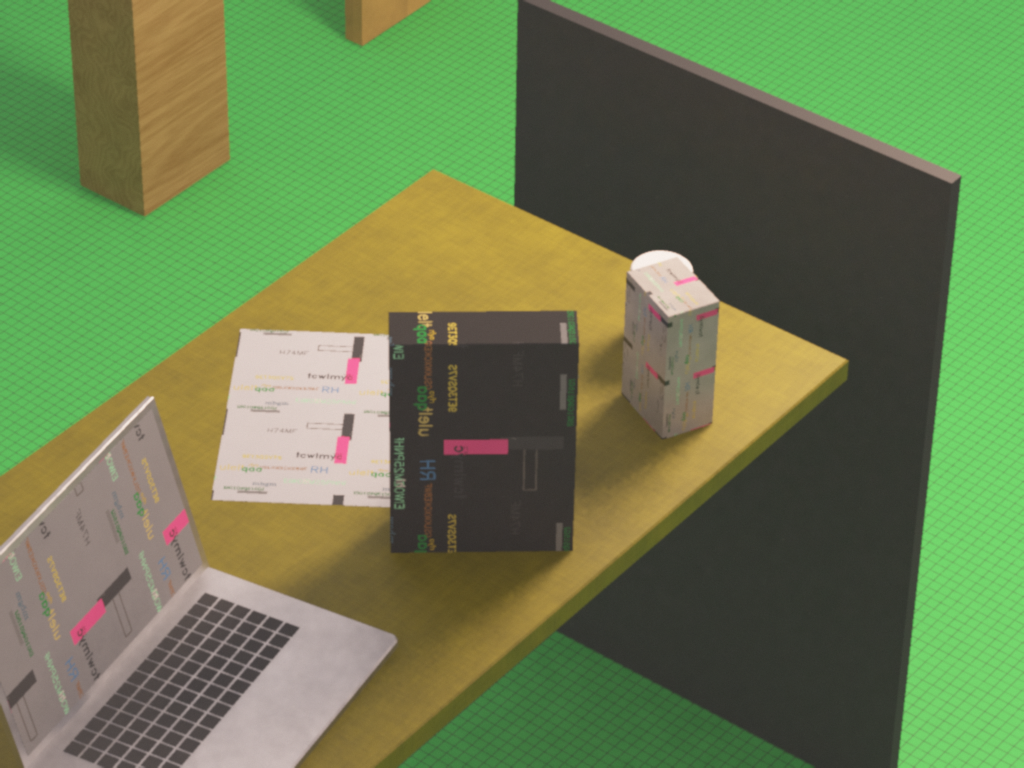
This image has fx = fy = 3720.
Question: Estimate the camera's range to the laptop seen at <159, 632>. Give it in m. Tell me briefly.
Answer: Maybe 3.73 metres.

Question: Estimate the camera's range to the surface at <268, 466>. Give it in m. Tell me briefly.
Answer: Maybe 3.96 metres.

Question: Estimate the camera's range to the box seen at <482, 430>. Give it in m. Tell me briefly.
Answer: Maybe 3.75 metres.

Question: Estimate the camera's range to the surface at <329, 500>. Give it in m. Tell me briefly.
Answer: Maybe 3.91 metres.

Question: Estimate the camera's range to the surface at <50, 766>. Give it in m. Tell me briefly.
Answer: Maybe 3.58 metres.

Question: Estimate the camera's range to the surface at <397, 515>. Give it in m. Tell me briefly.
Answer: Maybe 3.82 metres.

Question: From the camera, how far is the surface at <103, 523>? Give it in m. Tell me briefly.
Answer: About 3.65 metres.

